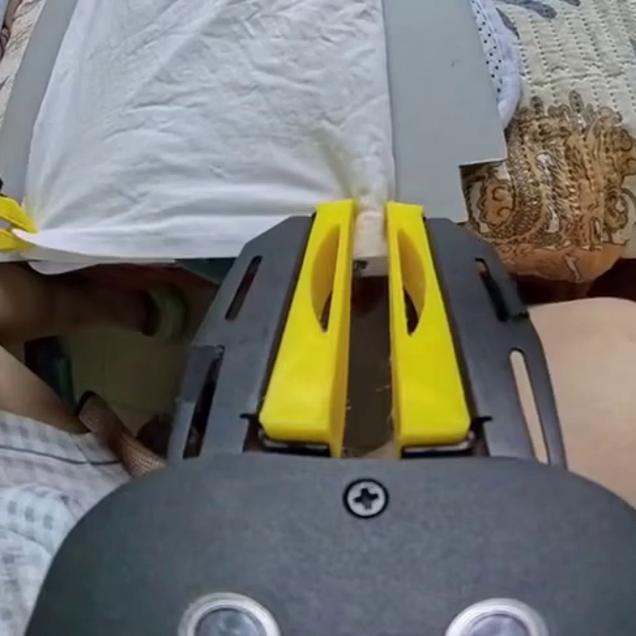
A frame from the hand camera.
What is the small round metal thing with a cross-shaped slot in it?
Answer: It's a screw.
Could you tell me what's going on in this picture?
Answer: A black gripper with yellow jaws is at the edge of a white cloth lying on a flat grey board, with patterned fabric beneath and a person's bare skin visible nearby.
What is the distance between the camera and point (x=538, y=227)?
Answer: approx. 223 mm
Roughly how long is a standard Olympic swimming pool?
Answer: 50 metres.
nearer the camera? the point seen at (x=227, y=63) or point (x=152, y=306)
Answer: the point seen at (x=227, y=63)
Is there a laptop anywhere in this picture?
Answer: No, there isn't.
